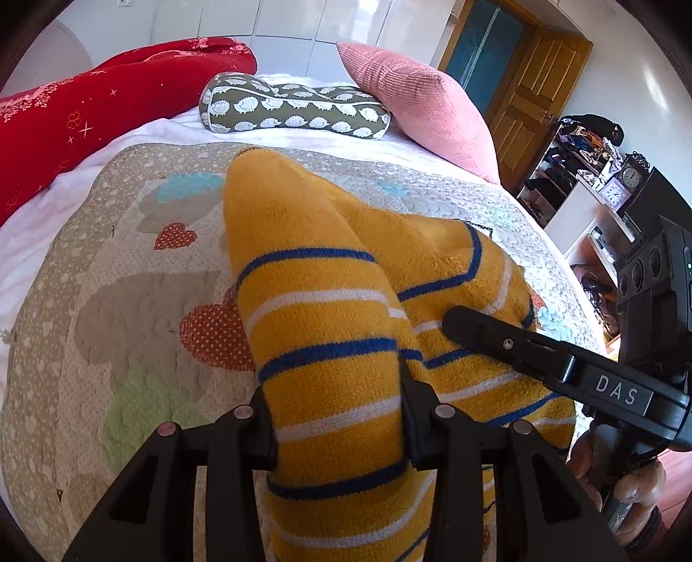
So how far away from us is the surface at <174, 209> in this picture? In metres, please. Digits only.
0.259
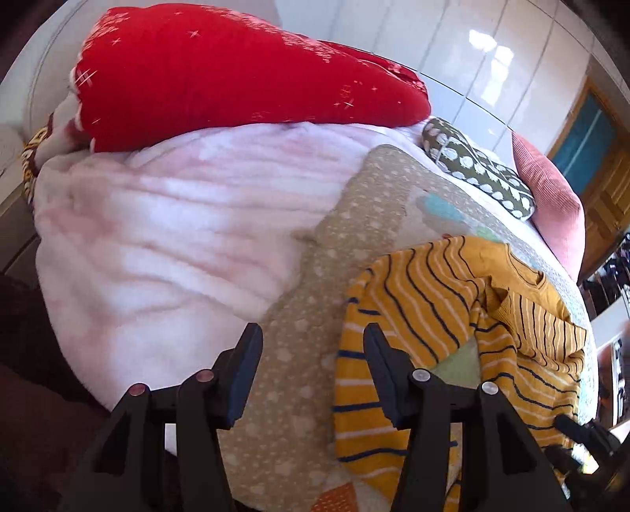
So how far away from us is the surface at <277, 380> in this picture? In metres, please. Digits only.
0.170
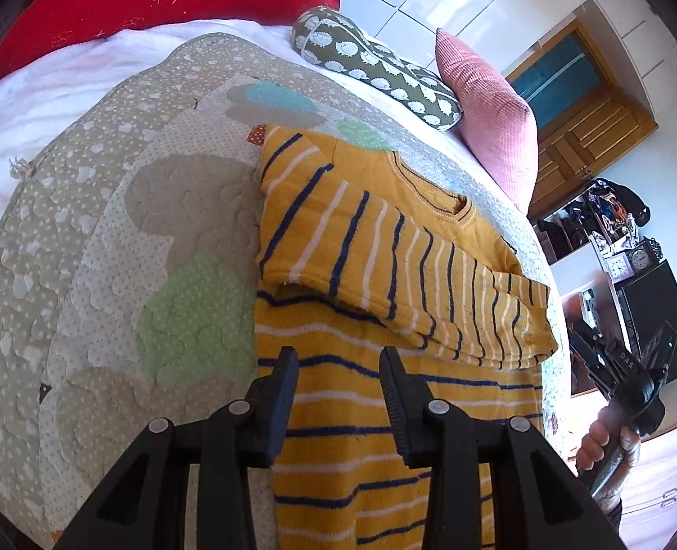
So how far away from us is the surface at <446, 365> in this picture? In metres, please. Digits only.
0.225
